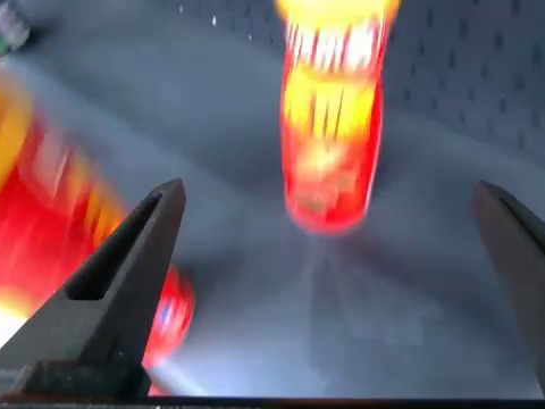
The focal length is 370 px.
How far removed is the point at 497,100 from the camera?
28.0 centimetres

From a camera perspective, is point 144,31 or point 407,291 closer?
point 407,291

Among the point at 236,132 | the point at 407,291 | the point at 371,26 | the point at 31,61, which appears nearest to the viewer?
the point at 371,26

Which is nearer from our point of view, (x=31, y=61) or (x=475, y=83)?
(x=475, y=83)

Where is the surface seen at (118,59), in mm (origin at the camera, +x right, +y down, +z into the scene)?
(-160, -151, 400)

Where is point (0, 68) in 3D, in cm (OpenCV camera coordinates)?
(-28.1, -14.1, 40.7)

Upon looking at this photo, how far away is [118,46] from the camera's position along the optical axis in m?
0.412

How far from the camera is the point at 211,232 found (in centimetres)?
28.0

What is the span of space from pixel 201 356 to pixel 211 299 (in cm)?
3.6

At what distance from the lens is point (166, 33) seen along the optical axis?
41.7 centimetres

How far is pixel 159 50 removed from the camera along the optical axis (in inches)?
15.83

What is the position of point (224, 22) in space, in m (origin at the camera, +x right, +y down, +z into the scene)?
(-0.052, -0.198, 0.409)

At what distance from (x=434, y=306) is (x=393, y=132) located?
0.495 feet

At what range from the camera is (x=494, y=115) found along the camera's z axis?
11.39 inches

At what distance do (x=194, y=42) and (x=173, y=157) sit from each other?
15.7 centimetres

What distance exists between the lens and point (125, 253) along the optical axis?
0.304ft

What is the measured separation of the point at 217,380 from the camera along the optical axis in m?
0.225

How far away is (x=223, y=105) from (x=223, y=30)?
0.388ft

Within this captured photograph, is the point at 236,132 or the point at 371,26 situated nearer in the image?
the point at 371,26

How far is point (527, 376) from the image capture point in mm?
209

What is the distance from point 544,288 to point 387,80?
0.930ft

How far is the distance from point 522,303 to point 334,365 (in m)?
0.152

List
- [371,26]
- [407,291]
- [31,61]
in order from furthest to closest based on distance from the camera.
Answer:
[31,61], [407,291], [371,26]
